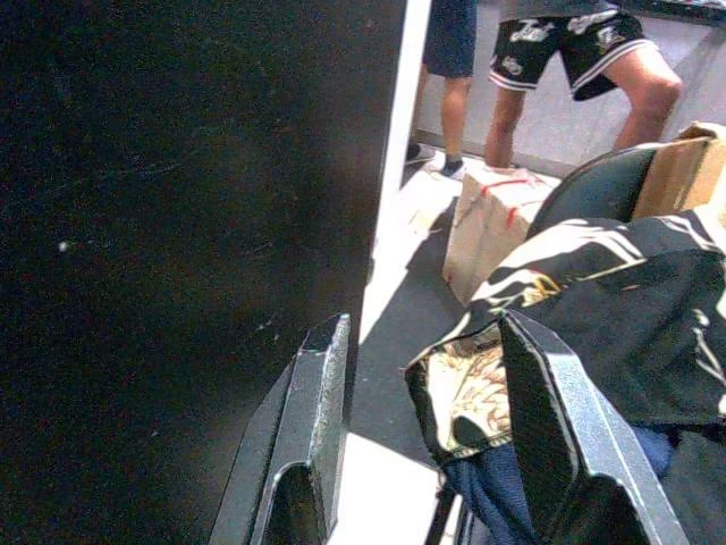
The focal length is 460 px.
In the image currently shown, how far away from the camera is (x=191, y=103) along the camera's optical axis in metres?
0.167

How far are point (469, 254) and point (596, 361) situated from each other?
962mm

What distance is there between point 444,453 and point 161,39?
0.238 meters

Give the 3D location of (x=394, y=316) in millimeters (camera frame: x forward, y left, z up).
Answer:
(1148, -62, -112)

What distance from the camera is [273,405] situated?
0.082m

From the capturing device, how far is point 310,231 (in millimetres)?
308

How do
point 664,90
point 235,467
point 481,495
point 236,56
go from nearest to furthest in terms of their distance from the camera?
point 235,467
point 236,56
point 481,495
point 664,90

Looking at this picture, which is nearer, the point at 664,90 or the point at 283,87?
the point at 283,87

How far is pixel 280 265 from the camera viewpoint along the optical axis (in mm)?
282

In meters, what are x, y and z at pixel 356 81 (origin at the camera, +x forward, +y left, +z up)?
(0.314, 0.008, 0.128)

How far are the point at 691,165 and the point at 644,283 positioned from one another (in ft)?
0.658

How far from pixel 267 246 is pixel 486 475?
16.6 centimetres

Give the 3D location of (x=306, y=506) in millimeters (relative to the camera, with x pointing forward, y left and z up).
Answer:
(73, 10, -38)

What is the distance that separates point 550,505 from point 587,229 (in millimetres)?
281

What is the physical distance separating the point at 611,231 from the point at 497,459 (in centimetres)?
17.0

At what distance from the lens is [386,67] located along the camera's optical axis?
0.362 metres

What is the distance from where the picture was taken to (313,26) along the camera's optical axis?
0.235 metres

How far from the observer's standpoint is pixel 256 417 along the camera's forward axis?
8.1 cm

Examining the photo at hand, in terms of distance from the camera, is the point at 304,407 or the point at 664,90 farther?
the point at 664,90

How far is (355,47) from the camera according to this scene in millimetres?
295

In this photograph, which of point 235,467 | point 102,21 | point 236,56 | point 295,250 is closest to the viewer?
point 235,467

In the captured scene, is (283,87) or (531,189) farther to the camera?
(531,189)

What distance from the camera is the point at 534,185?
113.2 cm
